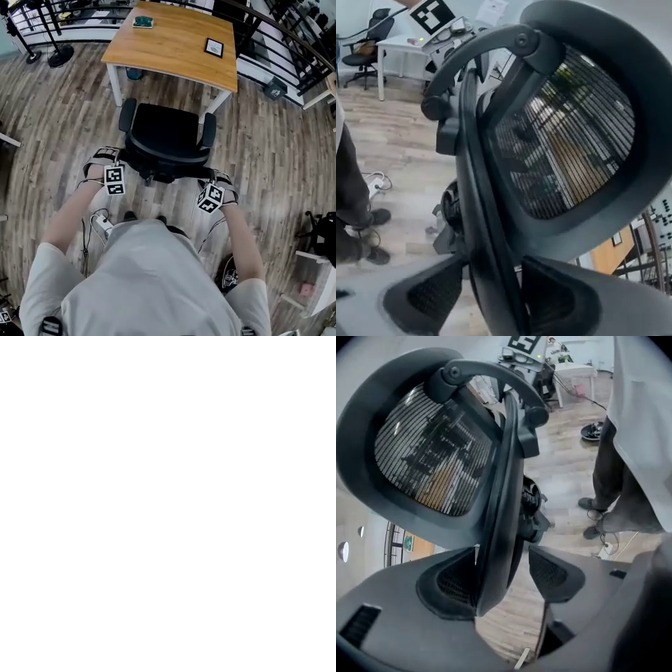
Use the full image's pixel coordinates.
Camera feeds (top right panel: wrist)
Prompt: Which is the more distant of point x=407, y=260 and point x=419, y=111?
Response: point x=419, y=111

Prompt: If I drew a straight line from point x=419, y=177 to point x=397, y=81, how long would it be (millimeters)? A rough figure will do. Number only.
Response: 2032

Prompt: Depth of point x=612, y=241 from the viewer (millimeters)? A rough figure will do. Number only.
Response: 661

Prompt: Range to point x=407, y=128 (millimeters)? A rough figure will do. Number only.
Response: 1337

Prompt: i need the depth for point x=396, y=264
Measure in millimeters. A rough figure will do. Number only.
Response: 611

